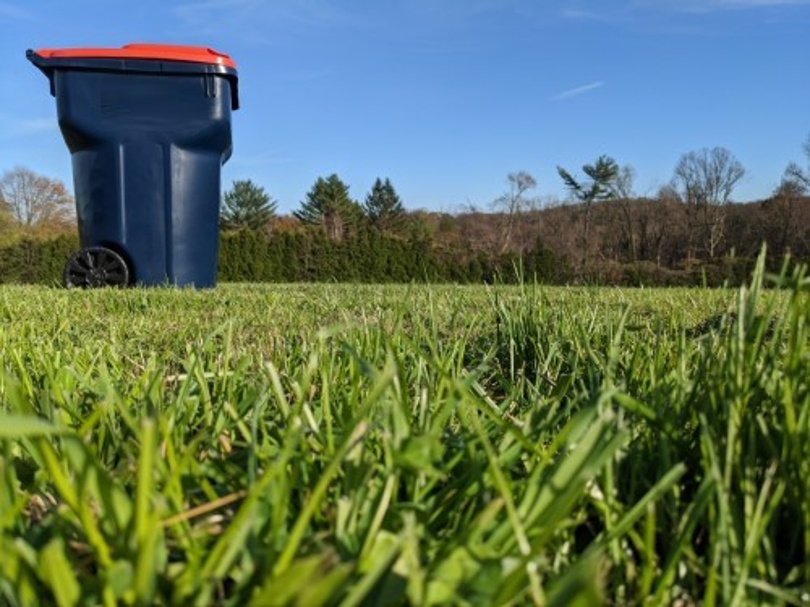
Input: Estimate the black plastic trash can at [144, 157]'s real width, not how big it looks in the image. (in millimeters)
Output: 692 millimeters.
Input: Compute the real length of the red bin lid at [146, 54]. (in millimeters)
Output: 871 millimeters.
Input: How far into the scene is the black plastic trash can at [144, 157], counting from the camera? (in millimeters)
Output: 4601 millimeters.
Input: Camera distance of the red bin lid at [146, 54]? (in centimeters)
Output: 456.1 centimeters.
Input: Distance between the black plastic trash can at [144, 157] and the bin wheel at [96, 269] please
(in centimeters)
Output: 54.8 centimeters.
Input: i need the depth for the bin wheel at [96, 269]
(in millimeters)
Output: 4667 millimeters.
